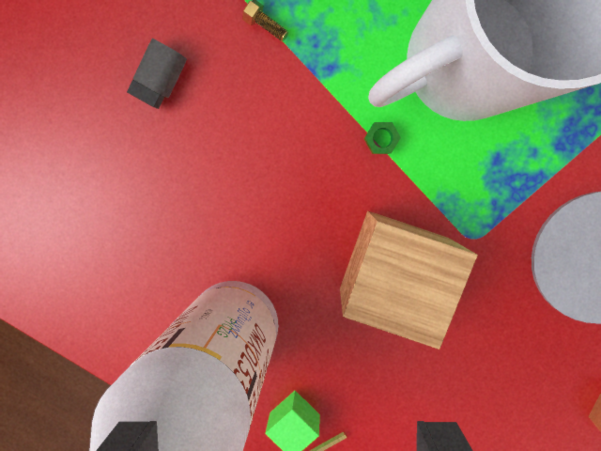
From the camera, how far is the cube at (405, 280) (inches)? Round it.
Approx. 9 inches
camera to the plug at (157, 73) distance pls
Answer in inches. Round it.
Approx. 10 inches
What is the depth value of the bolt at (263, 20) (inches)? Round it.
Approx. 10 inches
